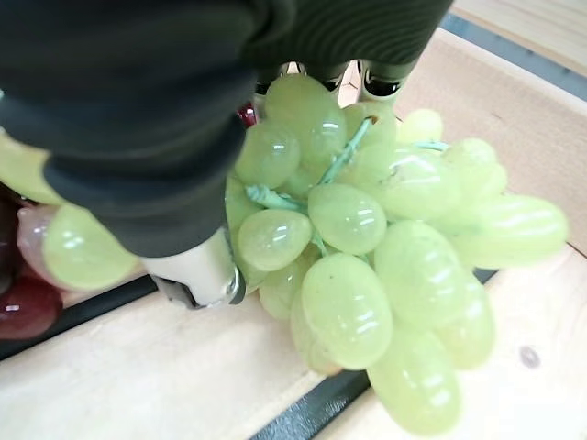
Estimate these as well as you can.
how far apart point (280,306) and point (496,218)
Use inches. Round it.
4in.
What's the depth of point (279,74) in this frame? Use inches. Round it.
5in.
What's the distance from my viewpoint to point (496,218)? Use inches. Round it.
5in.
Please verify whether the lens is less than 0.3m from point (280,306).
Yes.
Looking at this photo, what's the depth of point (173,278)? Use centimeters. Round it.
8cm.
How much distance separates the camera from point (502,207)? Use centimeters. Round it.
12cm.
